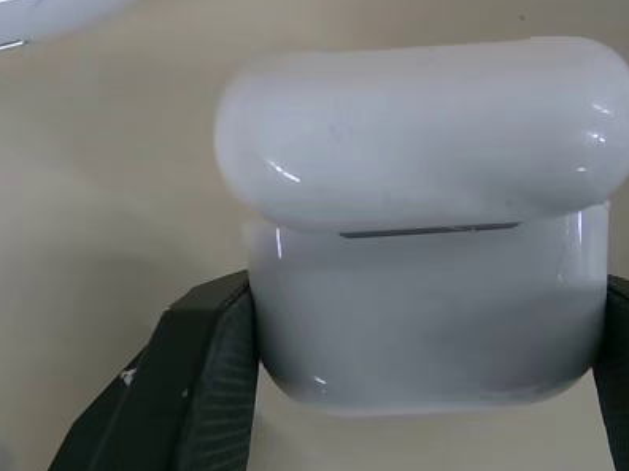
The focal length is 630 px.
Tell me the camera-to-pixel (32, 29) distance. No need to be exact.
4 in
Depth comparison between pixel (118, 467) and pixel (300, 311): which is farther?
pixel (300, 311)
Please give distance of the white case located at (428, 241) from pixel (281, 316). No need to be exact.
1 in
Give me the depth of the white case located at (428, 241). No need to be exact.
3 in
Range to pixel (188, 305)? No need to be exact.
3 in
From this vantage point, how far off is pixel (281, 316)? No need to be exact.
3 in
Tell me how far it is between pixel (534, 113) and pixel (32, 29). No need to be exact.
3 in
